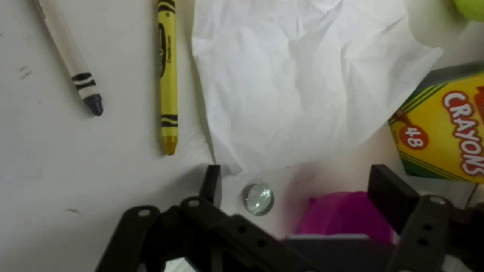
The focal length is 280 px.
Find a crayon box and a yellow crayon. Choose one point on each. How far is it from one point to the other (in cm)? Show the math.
Crayon box: pixel (446, 128), depth ≈ 18.7 cm
Yellow crayon: pixel (169, 79), depth ≈ 14.6 cm
Offset in the image plane ≈ 17.7 cm
Depth offset = 18.7 - 14.6 = 4.1 cm
Distance = √(offset in the image plane² + depth offset²) = √(17.7² + 4.1²) = 18.2 cm
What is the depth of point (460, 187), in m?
0.26
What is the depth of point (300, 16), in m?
0.19
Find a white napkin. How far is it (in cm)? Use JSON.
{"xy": [287, 90], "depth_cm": 18.4}
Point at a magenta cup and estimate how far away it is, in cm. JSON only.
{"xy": [349, 212], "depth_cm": 17.7}
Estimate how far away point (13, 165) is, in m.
0.12
